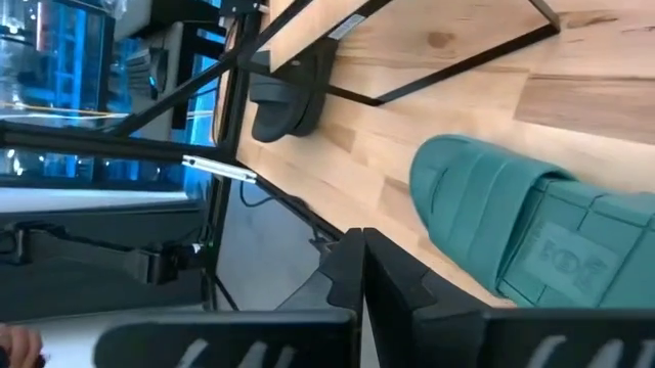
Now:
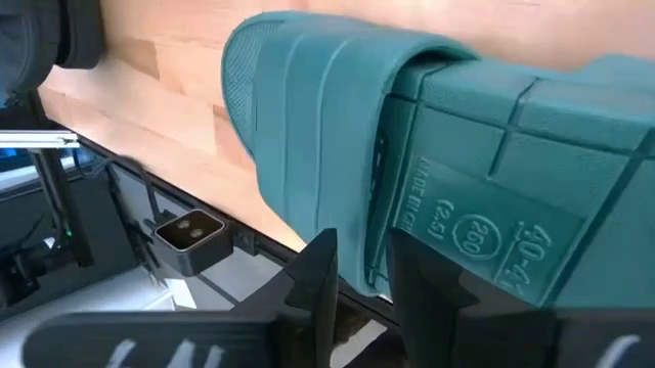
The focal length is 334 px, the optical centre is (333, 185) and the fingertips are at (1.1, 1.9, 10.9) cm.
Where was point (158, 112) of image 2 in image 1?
[339, 173]
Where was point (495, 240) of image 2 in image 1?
[577, 262]
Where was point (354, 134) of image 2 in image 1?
[510, 201]
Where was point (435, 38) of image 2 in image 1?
[556, 167]
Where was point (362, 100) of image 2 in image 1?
[518, 185]
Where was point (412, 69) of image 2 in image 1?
[543, 178]
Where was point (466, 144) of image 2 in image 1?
[567, 213]
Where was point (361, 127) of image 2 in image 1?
[515, 199]
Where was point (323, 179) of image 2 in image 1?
[484, 220]
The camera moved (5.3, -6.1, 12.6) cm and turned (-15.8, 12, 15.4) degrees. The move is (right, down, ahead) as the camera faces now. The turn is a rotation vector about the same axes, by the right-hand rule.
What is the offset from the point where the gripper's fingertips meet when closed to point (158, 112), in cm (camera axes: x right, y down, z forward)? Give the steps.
Same point in image 1: (339, 173)
Lens distortion: small
With the camera's turn undone = (339, 173) rotated by (15.8, -12, -15.4) degrees = (250, 86)
Shift in x = 250 - 158 = 92 px
Pixels from centre = 250 - 333 = -83 px
Depth = (focal length * move right - pixels from centre * move ahead) / shift = (334 * 5.3 - (-83) * 12.6) / 92 = (1770.2 - (-1045.8)) / 92 = 2816 / 92 = 30.6 cm
Right of the camera: about -16.2 cm
Down from the camera: about -6.7 cm
Offset = (right, down, depth) - fingertips = (-16.2, -6.7, 30.6) - (1.1, 1.9, 10.9) = (-17.3, -8.6, 19.7) cm
Is that point where the fingertips would close? no
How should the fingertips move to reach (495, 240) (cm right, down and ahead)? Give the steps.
Same point in image 1: (577, 262)
Lens distortion: small
With the camera's turn undone = (577, 262) rotated by (15.8, -12, -15.4) degrees = (482, 115)
Shift in y = 115 - 240 = -125 px
Pixels from centre = 115 - 185 = -70 px
Depth = (focal length * move down - pixels from centre * move ahead) / shift = (334 * (-6.1) - (-70) * 12.6) / (-125) = (-2037.4 - (-882)) / (-125) = -1155.4 / (-125) = 9.2 cm
Right of the camera = (x - centre x) * depth / focal length = (495 - 333) * 9.2 / 334 = 4.5 cm
Down from the camera = (y - centre y) * depth / focal length = (240 - 185) * 9.2 / 334 = 1.5 cm
Offset = (right, down, depth) - fingertips = (4.5, 1.5, 9.2) - (1.1, 1.9, 10.9) = (3.4, -0.4, -1.7) cm
Is that point where the fingertips would close? maybe
